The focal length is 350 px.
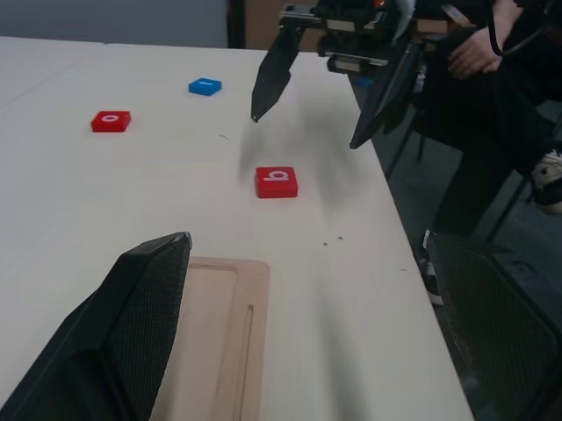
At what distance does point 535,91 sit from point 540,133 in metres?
0.109

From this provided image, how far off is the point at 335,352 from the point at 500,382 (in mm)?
125

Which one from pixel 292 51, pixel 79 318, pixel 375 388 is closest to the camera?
pixel 79 318

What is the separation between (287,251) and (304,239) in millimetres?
19

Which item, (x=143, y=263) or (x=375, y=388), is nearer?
(x=143, y=263)

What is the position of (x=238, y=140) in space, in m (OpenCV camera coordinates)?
(-0.044, -0.074, 0.355)

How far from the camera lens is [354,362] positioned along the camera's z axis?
18.0 centimetres

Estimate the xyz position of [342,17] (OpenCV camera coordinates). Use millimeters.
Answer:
(40, -127, 223)

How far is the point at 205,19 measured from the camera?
85.5cm

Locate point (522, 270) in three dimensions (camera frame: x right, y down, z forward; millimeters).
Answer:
(49, 12, 70)

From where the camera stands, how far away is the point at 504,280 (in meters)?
0.070

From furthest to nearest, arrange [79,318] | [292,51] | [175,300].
[292,51] > [175,300] > [79,318]

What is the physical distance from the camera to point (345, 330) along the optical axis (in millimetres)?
195

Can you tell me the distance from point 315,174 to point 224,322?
17.2cm

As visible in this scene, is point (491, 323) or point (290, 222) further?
point (290, 222)

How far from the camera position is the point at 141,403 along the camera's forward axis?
6.8 centimetres

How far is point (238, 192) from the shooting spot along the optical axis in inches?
11.37

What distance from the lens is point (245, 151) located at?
340 millimetres

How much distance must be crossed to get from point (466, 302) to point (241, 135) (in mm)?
311

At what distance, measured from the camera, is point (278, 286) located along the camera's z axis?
21.5cm

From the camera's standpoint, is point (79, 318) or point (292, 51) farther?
point (292, 51)

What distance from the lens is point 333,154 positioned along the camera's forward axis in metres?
0.346

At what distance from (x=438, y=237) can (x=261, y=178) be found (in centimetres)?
20.2
